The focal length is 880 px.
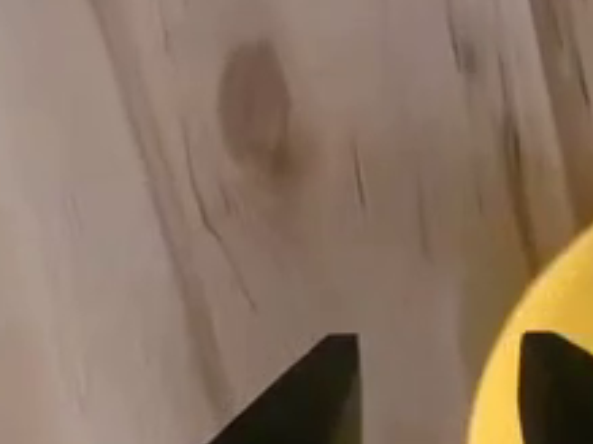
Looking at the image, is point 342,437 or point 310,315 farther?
point 310,315

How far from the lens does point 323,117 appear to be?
20.4 cm

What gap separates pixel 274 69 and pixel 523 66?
5.7 cm

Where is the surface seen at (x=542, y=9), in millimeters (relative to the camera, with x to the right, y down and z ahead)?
(56, -48, 192)

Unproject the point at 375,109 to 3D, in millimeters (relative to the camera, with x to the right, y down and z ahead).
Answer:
(19, -26, 202)

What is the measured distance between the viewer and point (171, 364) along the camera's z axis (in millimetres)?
220

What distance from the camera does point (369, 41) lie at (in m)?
0.20

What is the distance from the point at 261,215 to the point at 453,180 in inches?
1.82

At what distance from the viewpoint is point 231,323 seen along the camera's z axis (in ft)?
0.71

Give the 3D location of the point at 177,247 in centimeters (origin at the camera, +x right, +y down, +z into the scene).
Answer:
(-2.8, 0.6, 21.5)

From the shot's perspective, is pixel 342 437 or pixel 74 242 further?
pixel 74 242

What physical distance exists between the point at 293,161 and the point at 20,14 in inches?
2.90

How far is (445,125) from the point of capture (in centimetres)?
20.0

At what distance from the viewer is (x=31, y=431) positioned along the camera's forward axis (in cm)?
22.9

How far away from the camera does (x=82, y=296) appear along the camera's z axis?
8.69 inches

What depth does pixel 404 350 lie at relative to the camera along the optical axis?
0.688 ft

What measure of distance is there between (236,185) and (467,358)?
0.07 meters

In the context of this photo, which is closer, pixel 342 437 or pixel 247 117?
pixel 342 437

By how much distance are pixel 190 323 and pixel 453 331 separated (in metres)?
0.06

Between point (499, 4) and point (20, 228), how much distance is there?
0.13m

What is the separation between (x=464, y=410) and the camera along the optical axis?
21.0 centimetres
